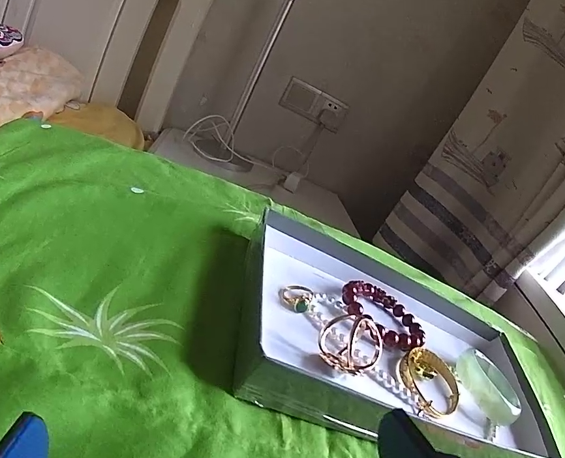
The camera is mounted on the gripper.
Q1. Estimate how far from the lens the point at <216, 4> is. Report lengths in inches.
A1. Approximately 35.3 in.

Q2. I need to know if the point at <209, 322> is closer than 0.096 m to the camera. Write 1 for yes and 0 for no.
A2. 0

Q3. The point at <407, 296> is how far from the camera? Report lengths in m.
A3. 0.360 m, roughly.

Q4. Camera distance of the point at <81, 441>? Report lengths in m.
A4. It's roughly 0.124 m from the lens.

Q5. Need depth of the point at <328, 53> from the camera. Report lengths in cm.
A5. Roughly 98.8 cm.

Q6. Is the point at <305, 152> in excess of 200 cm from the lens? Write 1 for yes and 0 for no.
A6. 0

